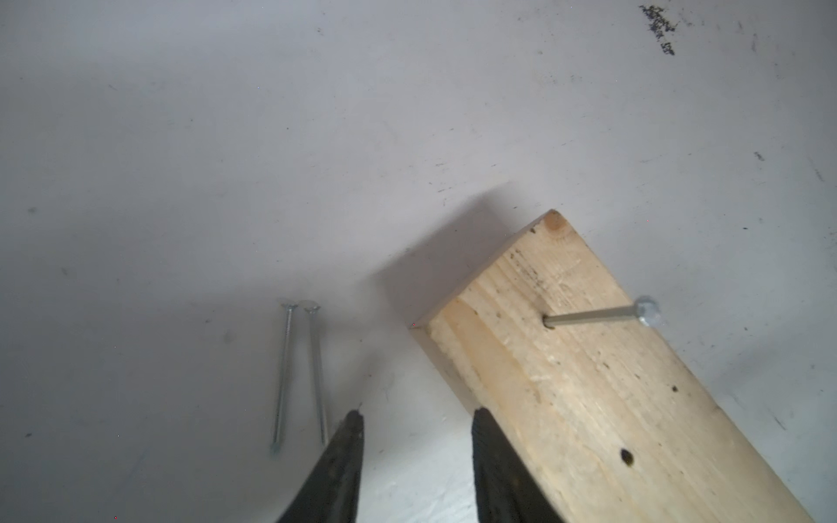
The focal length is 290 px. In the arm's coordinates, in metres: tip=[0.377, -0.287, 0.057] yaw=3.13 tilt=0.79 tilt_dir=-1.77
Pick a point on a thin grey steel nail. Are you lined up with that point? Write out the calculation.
Thin grey steel nail: pixel (289, 306)
Going straight down, the gripper lands at: (398, 400)
Offset right in the picture ≈ -0.052 m
Offset up in the picture ≈ 0.039 m
Picture right, in the arm's axes = (cos(yaw), sin(yaw)) = (cos(3.13), sin(3.13)) = (-1.000, 0.012)
Picture up, in the arm's axes = (-sin(yaw), cos(yaw)) = (-0.012, -1.000)
Move = offset right × picture right + offset up × picture up = -0.052 × (-1.000, 0.012) + 0.039 × (-0.012, -1.000) = (0.052, -0.040) m
Target = tip + move = (0.377, -0.287) + (0.052, -0.040) = (0.429, -0.327) m
Distance to move = √(0.052² + (-0.040)²) = 0.066 m
Lined up (within 0.02 m)? 0.066 ≥ 0.02, so no
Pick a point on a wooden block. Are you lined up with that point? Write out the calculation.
Wooden block: pixel (626, 442)
Going straight down, the gripper lands at: (398, 400)
Offset right in the picture ≈ 0.081 m
Offset up in the picture ≈ -0.010 m
Picture right, in the arm's axes = (cos(yaw), sin(yaw)) = (cos(3.13), sin(3.13)) = (-1.000, 0.012)
Picture up, in the arm's axes = (-sin(yaw), cos(yaw)) = (-0.012, -1.000)
Move = offset right × picture right + offset up × picture up = 0.081 × (-1.000, 0.012) + (-0.010) × (-0.012, -1.000) = (-0.081, 0.011) m
Target = tip + move = (0.377, -0.287) + (-0.081, 0.011) = (0.296, -0.276) m
Distance to move = √((-0.081)² + 0.011²) = 0.082 m
Lined up (within 0.02 m)? 0.082 ≥ 0.02, so no
